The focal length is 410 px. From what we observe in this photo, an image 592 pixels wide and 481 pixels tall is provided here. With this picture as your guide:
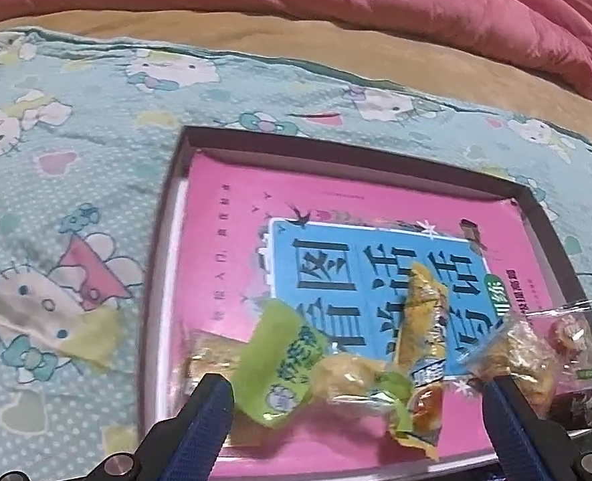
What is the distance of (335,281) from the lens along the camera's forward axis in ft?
0.85

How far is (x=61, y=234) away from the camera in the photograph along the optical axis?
0.766ft

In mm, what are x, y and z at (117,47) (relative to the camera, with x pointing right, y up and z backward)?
(-197, 205, -378)

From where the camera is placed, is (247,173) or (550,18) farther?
(550,18)

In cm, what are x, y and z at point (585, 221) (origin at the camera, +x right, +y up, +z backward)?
(31.2, 2.6, -36.9)

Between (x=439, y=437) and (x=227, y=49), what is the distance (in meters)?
0.42

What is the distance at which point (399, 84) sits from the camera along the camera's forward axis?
0.45 metres

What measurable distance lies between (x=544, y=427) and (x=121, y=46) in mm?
465

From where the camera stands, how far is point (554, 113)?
1.806ft

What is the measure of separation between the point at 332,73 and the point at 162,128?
0.680ft

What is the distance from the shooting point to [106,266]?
0.23 meters

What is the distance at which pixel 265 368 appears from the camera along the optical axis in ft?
0.60

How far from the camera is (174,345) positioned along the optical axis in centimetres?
20.7

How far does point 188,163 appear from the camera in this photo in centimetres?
27.9

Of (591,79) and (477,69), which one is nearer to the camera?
(477,69)

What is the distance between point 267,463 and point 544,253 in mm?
284

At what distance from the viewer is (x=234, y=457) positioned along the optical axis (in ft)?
0.58

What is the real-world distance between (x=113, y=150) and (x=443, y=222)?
26.6 centimetres

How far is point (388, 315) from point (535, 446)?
0.582 feet

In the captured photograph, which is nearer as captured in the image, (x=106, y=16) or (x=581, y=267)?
(x=581, y=267)

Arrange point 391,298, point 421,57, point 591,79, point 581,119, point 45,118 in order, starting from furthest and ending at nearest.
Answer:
point 591,79, point 581,119, point 421,57, point 45,118, point 391,298

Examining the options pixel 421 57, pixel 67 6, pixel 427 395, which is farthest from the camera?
pixel 421 57

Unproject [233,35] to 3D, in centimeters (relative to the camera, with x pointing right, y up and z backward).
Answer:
(-8.1, 24.0, -43.9)
